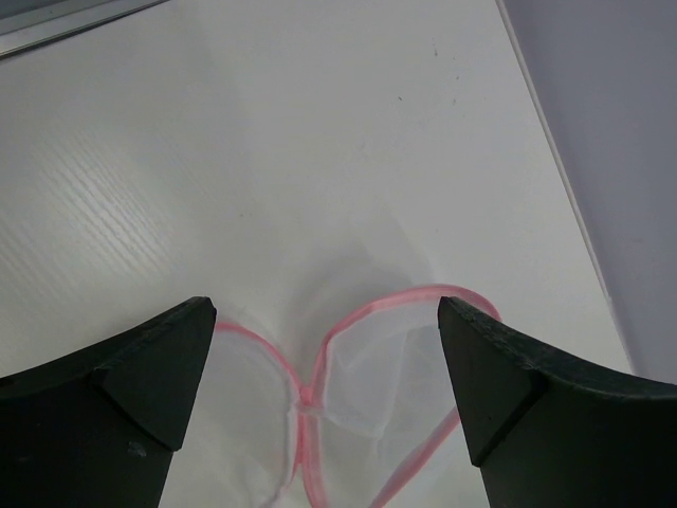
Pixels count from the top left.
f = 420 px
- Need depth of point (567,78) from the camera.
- Point (567,78) sits about 0.506 m away.
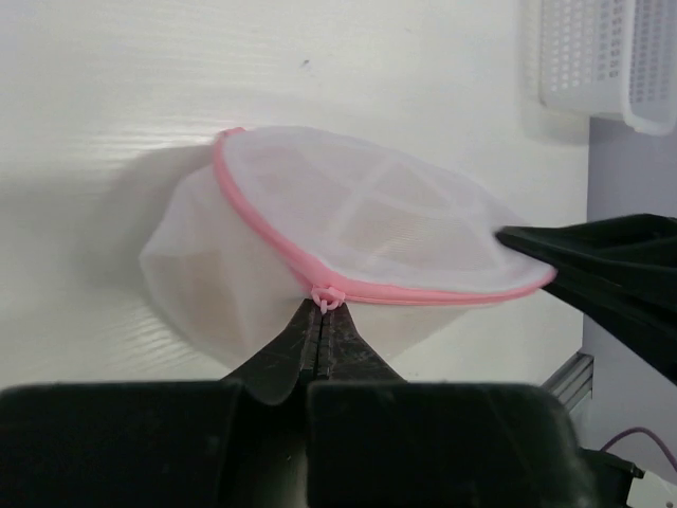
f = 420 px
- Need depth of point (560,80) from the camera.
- Point (560,80) sits about 0.494 m away.
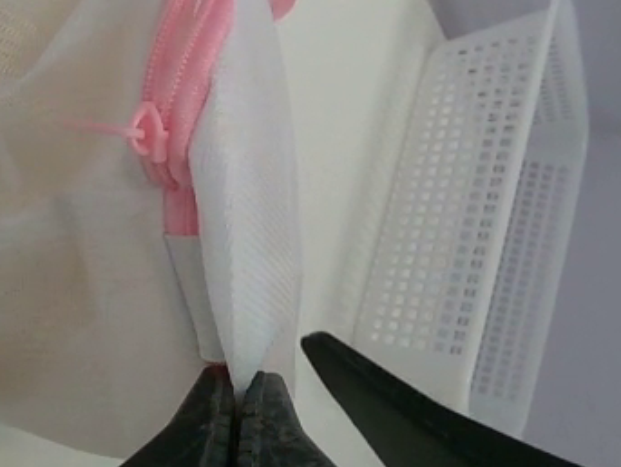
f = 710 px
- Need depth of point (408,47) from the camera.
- Point (408,47) sits about 0.573 m away.
